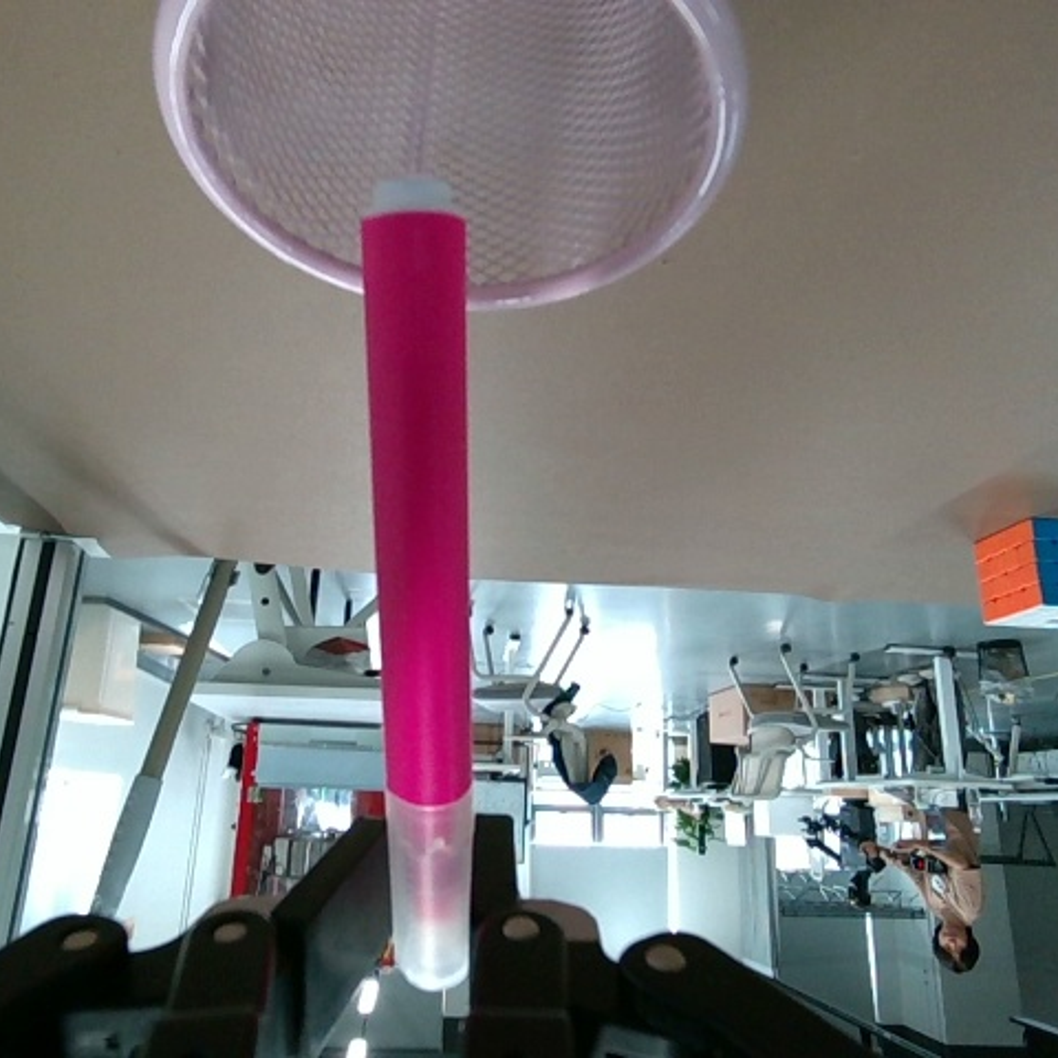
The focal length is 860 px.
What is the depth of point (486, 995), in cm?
9.6
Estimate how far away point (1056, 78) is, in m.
0.230
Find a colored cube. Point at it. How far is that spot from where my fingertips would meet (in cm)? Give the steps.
Where the fingertips would meet: pixel (422, 861), depth: about 16.4 cm
Colored cube: pixel (1048, 574), depth: about 54.0 cm
Forward = object depth - fingertip depth = 54.0 - 16.4 = 37.6 cm
Right of the fingertips: about 37.5 cm
Down from the fingertips: about -4.0 cm
Straight-line distance = sqrt(forward^2 + right^2 + down^2) = sqrt(37.6^2 + 37.5^2 + (-4.0)^2) = 53.3 cm
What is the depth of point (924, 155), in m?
0.258
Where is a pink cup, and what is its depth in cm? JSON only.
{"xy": [646, 199], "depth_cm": 15.2}
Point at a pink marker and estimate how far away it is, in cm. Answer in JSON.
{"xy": [419, 508], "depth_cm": 12.7}
